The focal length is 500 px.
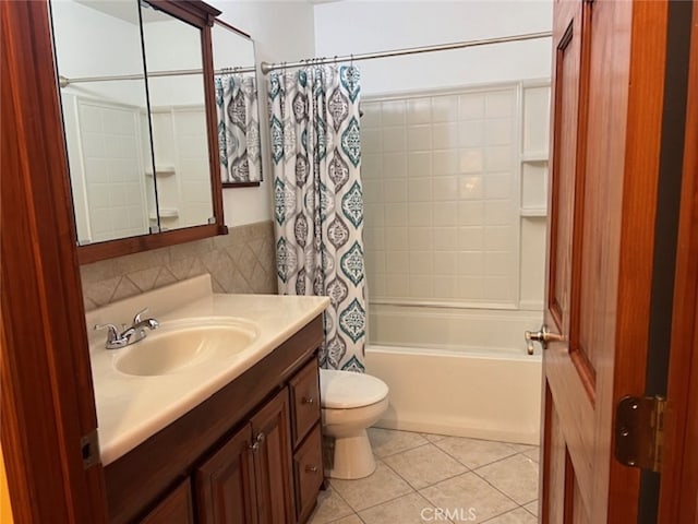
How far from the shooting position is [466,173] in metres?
3.16

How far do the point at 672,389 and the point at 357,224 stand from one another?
1.90 meters

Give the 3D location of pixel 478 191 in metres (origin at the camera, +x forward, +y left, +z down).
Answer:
(3.15, -0.81, -0.44)

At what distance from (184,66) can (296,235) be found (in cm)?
93

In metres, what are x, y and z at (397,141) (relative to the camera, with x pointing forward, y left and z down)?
(3.24, -0.31, -0.78)

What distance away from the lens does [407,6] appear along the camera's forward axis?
3.01 m

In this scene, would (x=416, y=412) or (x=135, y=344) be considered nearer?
(x=135, y=344)

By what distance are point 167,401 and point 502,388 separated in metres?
1.93

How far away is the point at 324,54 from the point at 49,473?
9.89 ft

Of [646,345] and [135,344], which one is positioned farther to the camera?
[135,344]

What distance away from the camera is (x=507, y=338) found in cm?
322

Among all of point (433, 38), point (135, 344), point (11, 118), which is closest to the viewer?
point (11, 118)

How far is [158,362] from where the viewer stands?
1.56m

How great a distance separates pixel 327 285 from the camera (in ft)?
8.21

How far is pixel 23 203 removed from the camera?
1.87 feet

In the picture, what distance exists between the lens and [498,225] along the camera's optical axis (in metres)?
3.14

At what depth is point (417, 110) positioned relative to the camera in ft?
10.4

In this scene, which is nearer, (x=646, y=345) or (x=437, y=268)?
(x=646, y=345)

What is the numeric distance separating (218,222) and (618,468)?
1.71 metres

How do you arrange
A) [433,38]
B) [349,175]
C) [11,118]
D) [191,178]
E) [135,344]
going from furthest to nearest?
[433,38]
[349,175]
[191,178]
[135,344]
[11,118]

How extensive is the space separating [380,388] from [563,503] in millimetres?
1255

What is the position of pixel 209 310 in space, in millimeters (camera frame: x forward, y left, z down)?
(1816, 504, 176)

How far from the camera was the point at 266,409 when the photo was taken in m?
1.52
